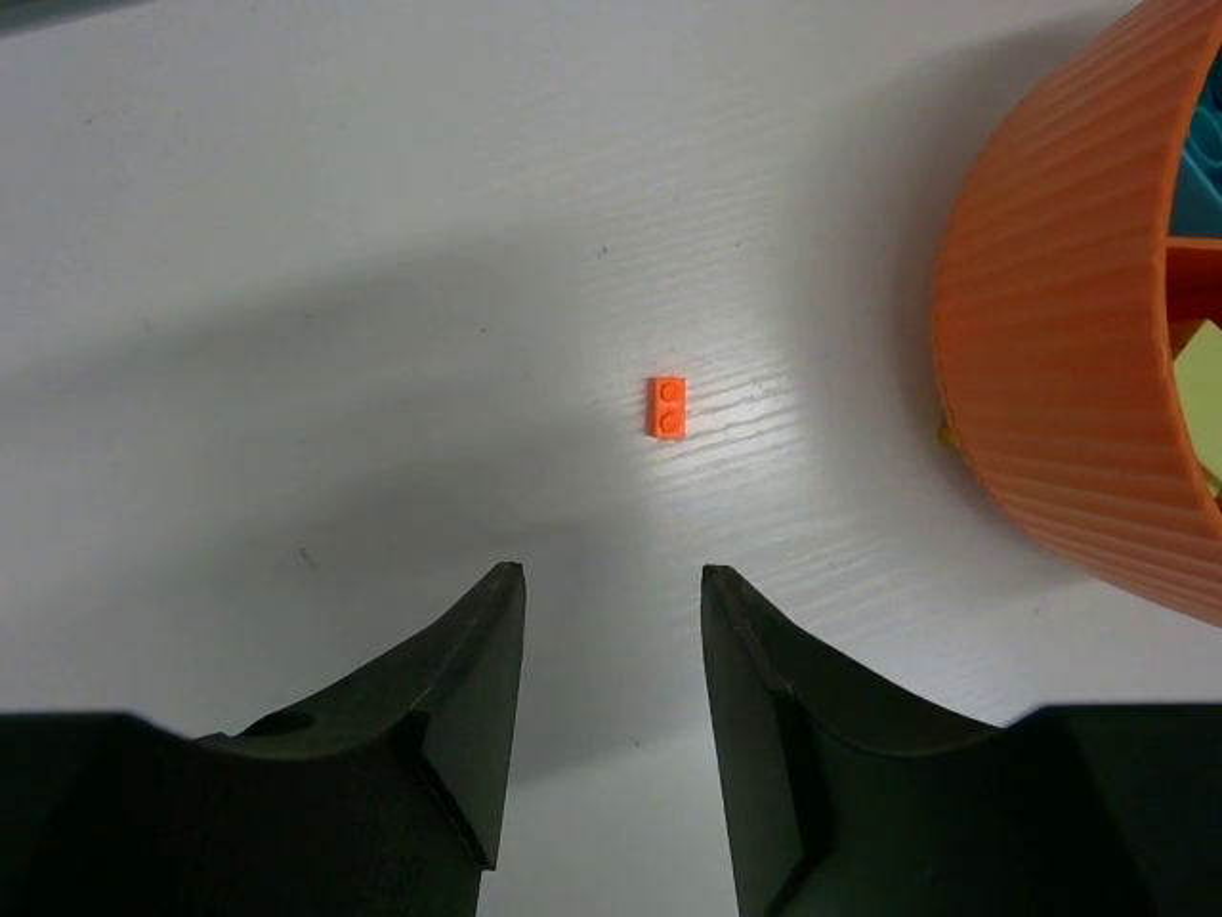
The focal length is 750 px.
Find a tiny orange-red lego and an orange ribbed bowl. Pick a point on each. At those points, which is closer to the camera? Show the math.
Tiny orange-red lego: pixel (667, 405), depth ≈ 19.9 cm
Orange ribbed bowl: pixel (1070, 344), depth ≈ 13.4 cm
Compare the depths: 13.4 < 19.9
Closer: orange ribbed bowl
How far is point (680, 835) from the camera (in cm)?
21.5
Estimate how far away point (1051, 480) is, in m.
0.16
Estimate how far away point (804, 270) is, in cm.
20.4
